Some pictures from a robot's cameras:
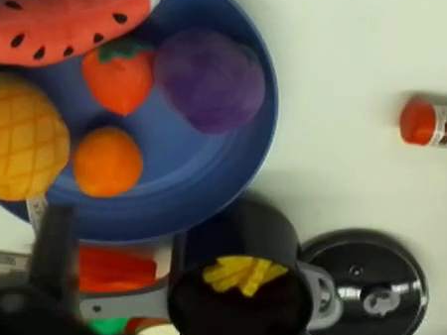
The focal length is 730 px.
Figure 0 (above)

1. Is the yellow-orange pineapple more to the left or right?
left
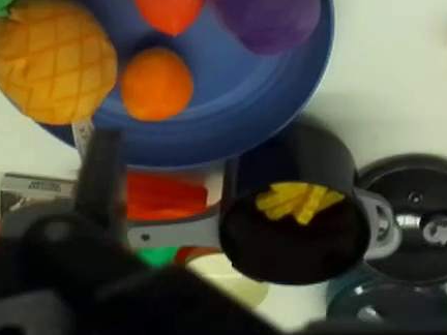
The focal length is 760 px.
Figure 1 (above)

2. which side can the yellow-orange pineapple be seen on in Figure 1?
left
